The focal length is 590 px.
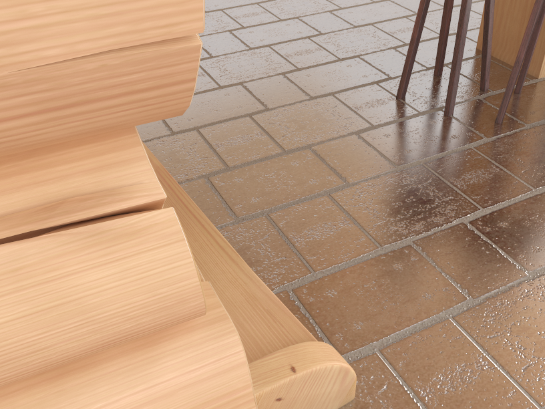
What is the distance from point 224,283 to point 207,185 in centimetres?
87

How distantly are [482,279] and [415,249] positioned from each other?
0.91 ft

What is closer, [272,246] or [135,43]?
[135,43]

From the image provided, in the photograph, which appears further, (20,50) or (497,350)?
(497,350)

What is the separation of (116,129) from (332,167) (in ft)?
7.04

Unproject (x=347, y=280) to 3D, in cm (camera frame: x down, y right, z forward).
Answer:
(28, 28, 216)

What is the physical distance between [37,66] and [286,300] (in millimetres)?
1675

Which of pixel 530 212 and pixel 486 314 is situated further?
pixel 530 212

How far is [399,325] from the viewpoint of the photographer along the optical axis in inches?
77.9

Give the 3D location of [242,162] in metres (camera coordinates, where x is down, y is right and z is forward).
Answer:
(-0.20, -0.14, 2.82)

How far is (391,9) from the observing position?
4487 millimetres

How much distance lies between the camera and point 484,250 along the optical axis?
227 cm

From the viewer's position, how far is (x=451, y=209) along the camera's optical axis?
2483 mm

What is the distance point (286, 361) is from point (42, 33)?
123cm

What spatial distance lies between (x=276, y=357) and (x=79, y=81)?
3.81 ft

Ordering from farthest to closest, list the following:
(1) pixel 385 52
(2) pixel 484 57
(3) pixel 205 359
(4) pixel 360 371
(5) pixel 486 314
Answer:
(1) pixel 385 52, (2) pixel 484 57, (5) pixel 486 314, (4) pixel 360 371, (3) pixel 205 359

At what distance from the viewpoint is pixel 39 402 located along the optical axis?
775 millimetres

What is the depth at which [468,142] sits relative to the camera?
9.57 ft

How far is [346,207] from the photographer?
8.24 ft

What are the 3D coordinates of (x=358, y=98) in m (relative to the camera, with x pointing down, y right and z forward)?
(-0.59, 0.48, 3.32)

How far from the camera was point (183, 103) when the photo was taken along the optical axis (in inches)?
25.5

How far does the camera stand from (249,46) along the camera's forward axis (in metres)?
3.97

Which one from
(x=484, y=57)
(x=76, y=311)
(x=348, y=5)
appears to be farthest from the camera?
(x=348, y=5)
